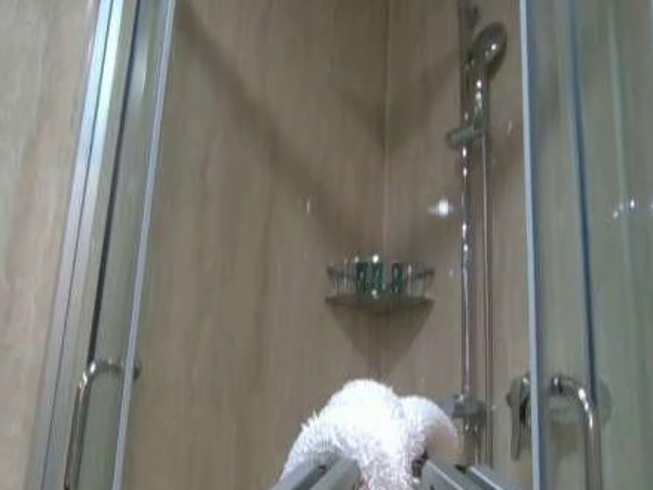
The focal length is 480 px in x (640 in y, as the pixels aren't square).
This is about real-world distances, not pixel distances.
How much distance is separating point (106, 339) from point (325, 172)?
2.865 ft

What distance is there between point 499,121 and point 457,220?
8.47 inches

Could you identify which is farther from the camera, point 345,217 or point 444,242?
point 345,217

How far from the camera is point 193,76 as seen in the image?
4.165 feet

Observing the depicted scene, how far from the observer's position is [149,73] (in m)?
0.731

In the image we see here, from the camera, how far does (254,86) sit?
136.4 cm

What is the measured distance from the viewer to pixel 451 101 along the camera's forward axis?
1.385 meters

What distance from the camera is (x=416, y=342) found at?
4.385 ft

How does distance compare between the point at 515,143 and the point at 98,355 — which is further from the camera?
the point at 515,143

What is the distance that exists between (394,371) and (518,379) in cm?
42.1

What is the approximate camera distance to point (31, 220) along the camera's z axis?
3.349 feet

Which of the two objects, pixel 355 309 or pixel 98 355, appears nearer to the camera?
pixel 98 355

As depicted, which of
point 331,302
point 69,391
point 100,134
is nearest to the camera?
point 69,391

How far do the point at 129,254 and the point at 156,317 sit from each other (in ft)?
1.405

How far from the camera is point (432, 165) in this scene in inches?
55.44

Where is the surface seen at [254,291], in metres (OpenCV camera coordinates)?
(-0.182, 0.091, 1.258)

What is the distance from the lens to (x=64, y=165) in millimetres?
1071

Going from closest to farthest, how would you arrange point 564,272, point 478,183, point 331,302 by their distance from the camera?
point 564,272
point 478,183
point 331,302

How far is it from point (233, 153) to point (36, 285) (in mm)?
506

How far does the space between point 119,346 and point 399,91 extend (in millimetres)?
1167

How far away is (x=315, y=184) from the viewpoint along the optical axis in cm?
142.5

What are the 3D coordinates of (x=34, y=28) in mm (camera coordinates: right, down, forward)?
(-610, -338, 1088)

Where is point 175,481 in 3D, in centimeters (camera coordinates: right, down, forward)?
(-33.1, 39.2, 106.6)
